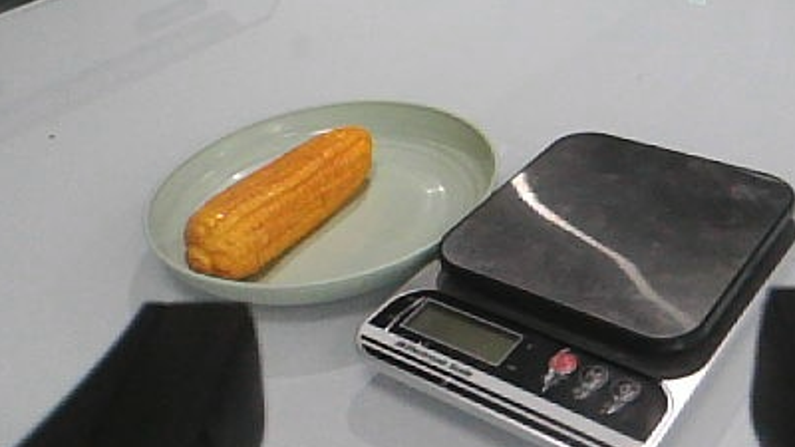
the corn at (267, 211) aperture needed: 4.4 centimetres
the corn at (267, 211) or the plate at (432, 175) nearer camera: The corn
Euclidean distance the corn at (267, 211) to the plate at (432, 175): 11.3 centimetres
